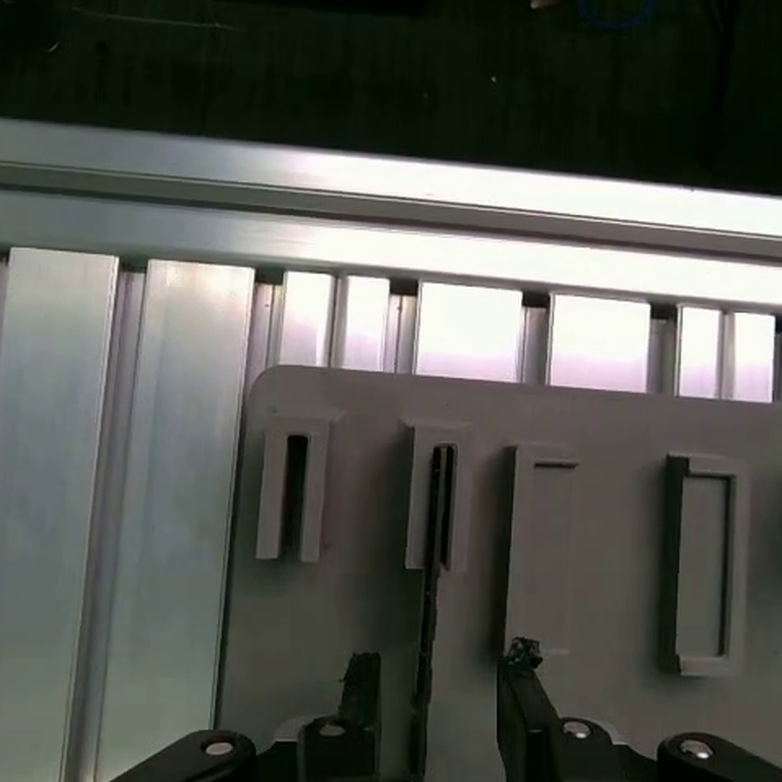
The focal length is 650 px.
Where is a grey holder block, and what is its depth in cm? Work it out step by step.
Position in the image: (707, 487)
Opposite edges: (702, 675), (709, 457)
Apparent size = √((709 - 702)² + (675 - 457)²) = 218 px
Physical size ≈ 5.8 cm
Distance from the camera = focal length × physical size / apparent size = 650 × 5.8 / 218 = 17.3 cm
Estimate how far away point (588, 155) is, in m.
1.027
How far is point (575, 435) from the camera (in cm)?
18.3
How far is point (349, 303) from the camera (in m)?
0.188
